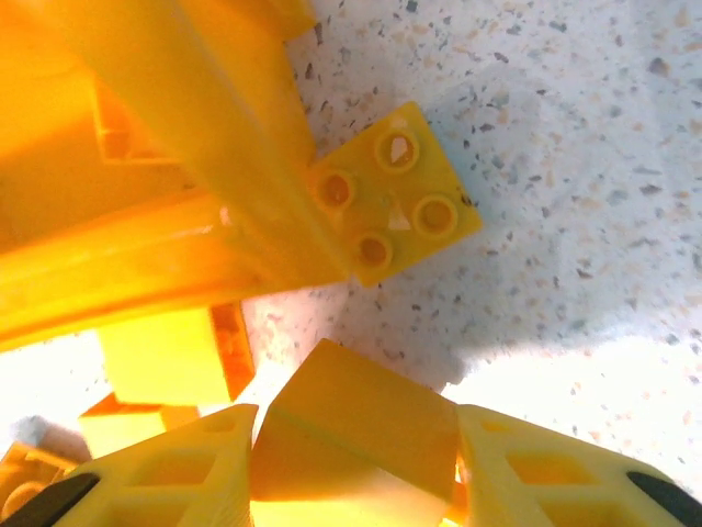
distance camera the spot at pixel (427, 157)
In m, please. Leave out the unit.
0.091

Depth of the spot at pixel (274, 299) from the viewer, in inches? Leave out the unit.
4.8

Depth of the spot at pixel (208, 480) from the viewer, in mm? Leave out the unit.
61

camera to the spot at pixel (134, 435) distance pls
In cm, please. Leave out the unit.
12.9

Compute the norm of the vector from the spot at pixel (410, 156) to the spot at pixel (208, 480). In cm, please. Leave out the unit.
6.9

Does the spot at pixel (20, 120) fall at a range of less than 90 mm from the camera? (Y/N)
N

